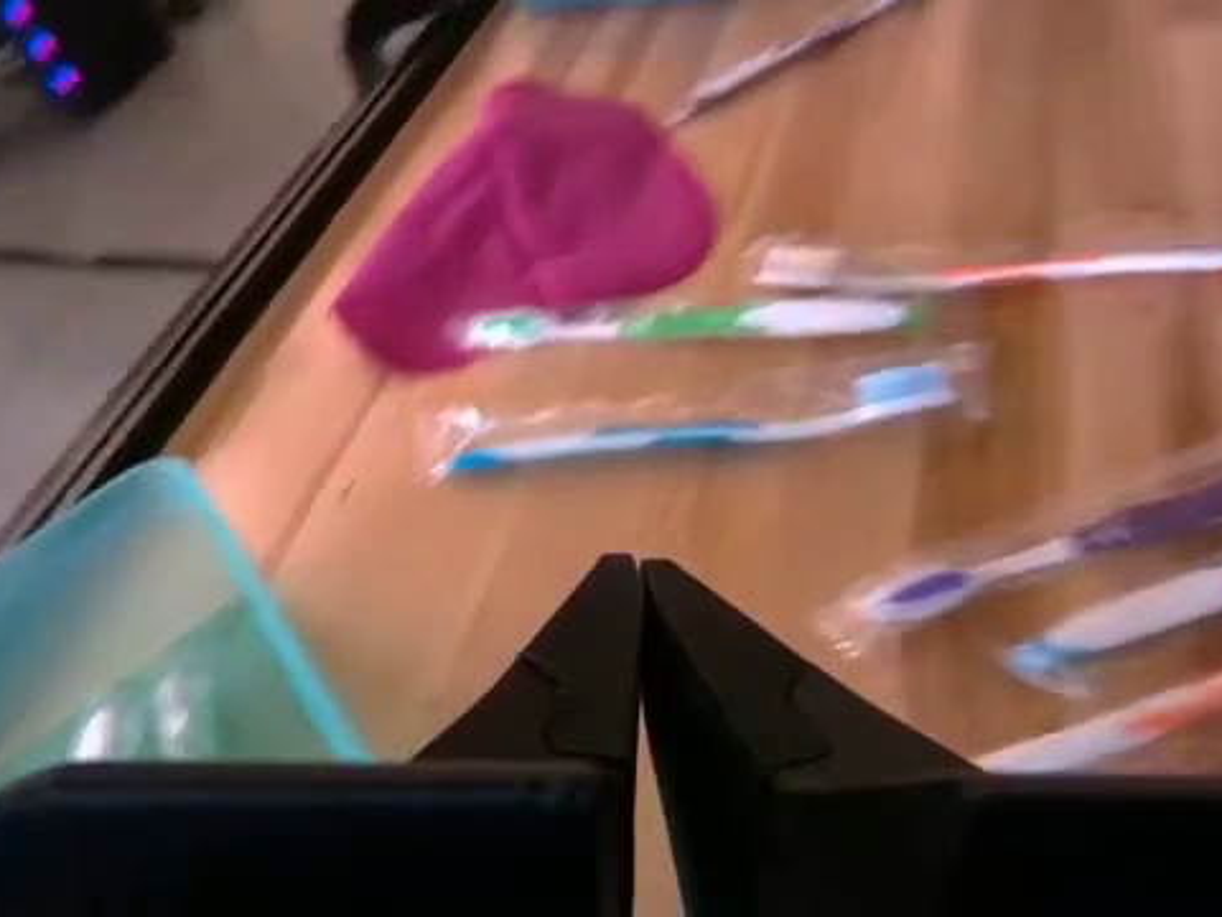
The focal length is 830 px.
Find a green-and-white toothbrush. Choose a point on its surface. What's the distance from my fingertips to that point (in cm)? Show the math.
Where the fingertips would meet: at (636, 609), depth ≈ 11.0 cm
Green-and-white toothbrush: at (823, 317), depth ≈ 32.6 cm
Ahead = object depth − fingertip depth = 32.6 − 11.0 = 21.6 cm
Right of the fingertips ≈ 9.4 cm
Down from the fingertips ≈ -7.8 cm
Straight-line distance = √(ahead² + right² + down²) = √(21.6² + 9.4² + (-7.8)²) = 24.8 cm
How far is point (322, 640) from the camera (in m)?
0.291
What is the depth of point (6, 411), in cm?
211.4
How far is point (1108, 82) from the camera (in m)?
0.381
